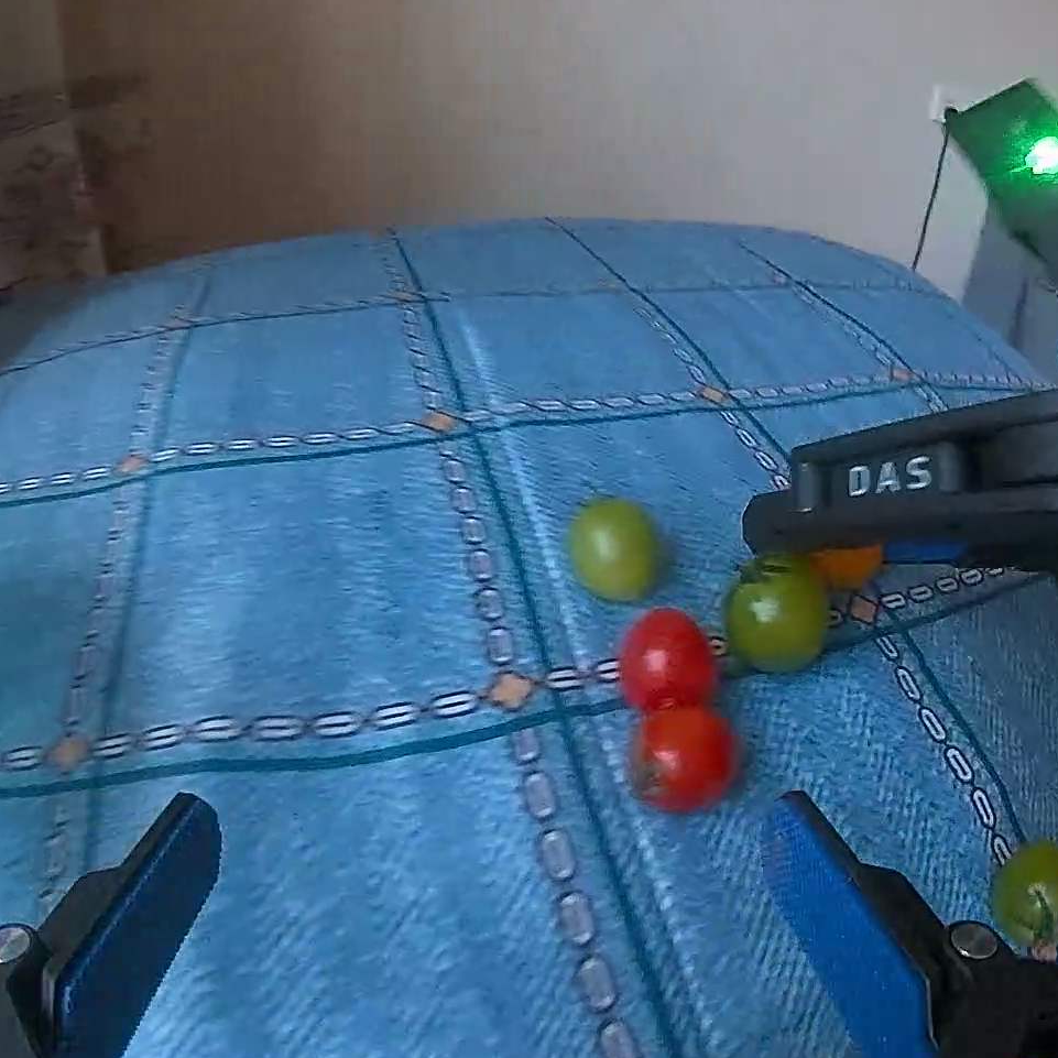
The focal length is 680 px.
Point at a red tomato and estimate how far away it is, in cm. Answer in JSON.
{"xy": [666, 662], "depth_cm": 16.7}
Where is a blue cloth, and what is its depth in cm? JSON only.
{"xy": [482, 1029], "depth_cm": 12.6}
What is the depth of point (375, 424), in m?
0.264
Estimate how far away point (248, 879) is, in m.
0.144
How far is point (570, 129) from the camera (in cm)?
89.0
